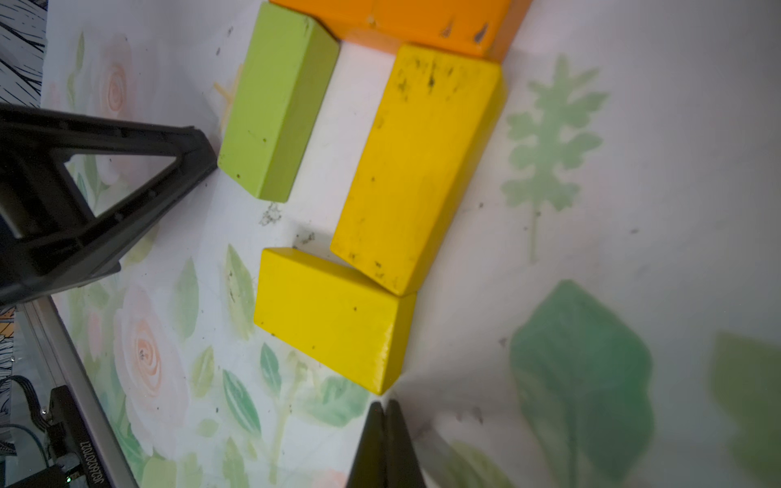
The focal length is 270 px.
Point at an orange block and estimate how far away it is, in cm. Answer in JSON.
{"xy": [473, 27], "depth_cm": 6.5}
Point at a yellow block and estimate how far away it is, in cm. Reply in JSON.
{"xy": [446, 92], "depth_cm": 6.8}
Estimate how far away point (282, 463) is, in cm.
12.8
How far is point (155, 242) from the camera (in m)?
0.174
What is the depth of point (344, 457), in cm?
10.9
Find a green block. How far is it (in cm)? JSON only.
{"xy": [294, 51], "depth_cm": 9.1}
